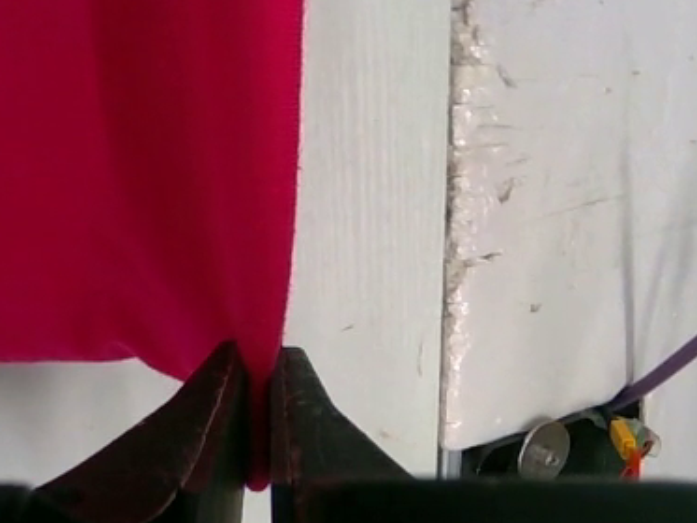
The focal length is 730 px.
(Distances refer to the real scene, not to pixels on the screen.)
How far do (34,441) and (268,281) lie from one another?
0.109 meters

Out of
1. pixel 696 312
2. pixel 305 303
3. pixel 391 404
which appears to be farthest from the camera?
pixel 696 312

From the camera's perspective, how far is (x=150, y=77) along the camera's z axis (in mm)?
172

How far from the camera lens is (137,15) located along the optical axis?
0.560 feet

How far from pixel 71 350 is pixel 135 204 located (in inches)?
1.81

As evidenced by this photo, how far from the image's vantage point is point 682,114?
33.0 cm

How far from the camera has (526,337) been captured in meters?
0.305

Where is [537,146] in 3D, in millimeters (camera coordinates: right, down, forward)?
(71, -44, 285)

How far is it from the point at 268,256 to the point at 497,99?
0.518 ft

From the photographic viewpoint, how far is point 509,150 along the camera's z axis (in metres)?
0.278

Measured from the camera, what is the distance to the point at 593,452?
328 millimetres

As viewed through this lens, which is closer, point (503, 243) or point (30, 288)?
point (30, 288)

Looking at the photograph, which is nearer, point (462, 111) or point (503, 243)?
point (462, 111)

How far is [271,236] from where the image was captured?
0.140 meters

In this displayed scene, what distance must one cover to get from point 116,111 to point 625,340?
257 millimetres

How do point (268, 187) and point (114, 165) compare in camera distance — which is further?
point (114, 165)

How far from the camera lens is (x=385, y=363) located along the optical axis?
10.56 inches

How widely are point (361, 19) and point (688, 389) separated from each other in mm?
265

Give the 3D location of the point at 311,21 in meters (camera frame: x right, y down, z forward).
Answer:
(-0.012, -0.073, 0.223)

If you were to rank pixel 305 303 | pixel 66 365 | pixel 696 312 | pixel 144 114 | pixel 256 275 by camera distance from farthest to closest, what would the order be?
pixel 696 312, pixel 305 303, pixel 66 365, pixel 144 114, pixel 256 275

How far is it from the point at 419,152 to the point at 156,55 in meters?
0.112

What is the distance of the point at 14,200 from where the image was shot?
0.180 metres

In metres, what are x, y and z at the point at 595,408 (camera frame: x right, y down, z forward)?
(0.112, 0.067, 0.341)
